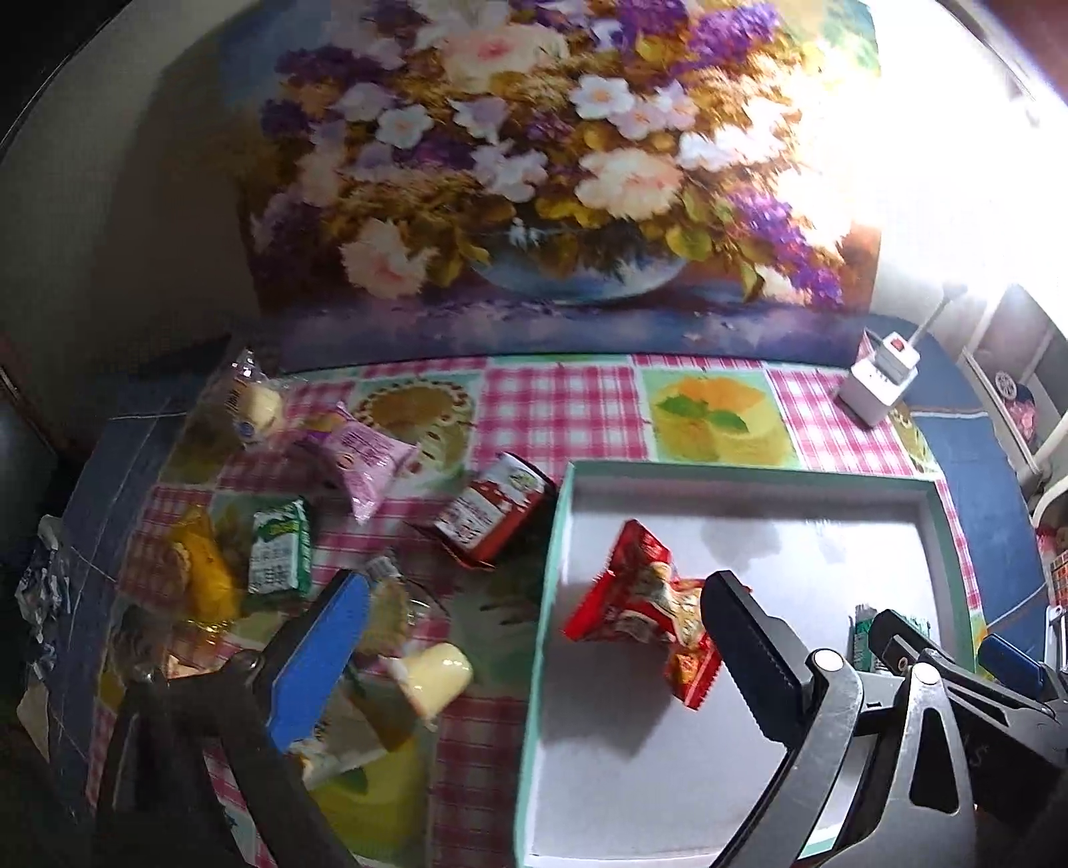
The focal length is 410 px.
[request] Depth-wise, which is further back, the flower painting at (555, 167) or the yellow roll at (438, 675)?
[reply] The flower painting
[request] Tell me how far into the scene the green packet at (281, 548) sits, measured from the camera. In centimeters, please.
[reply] About 22.8cm
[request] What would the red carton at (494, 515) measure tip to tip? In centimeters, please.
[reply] About 6.9cm
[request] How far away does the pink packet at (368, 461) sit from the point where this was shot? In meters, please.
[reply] About 0.253m
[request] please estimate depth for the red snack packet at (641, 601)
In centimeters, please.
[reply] About 17.3cm
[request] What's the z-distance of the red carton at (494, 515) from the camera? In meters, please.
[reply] About 0.231m
